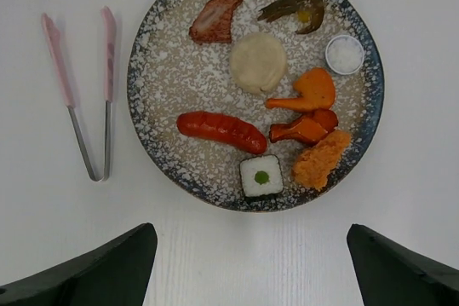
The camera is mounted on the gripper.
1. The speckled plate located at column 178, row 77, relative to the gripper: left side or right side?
Left
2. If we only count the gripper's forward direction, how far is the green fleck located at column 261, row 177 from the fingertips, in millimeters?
143 mm
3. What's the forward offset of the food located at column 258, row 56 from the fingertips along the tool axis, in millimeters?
231 mm
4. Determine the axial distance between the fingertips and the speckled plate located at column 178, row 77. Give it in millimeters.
242 mm
